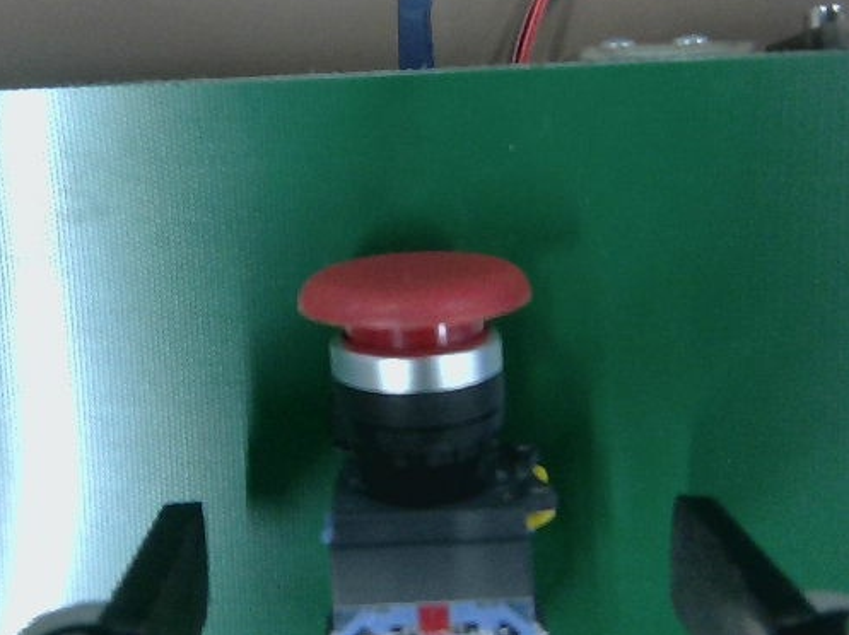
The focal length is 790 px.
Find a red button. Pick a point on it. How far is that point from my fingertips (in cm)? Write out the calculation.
Where the fingertips would meet: pixel (434, 519), depth ≈ 16.0 cm
Red button: pixel (419, 302), depth ≈ 13.2 cm
Forward = object depth - fingertip depth = 13.2 - 16.0 = -2.8 cm
Right of the fingertips ≈ -0.5 cm
Down from the fingertips ≈ -4.6 cm
Total distance = √(forward² + right² + down²) = √((-2.8)² + (-0.5)² + (-4.6)²) = 5.4 cm
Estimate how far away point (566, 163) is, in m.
0.15
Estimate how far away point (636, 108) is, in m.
0.15
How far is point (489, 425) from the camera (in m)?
0.14
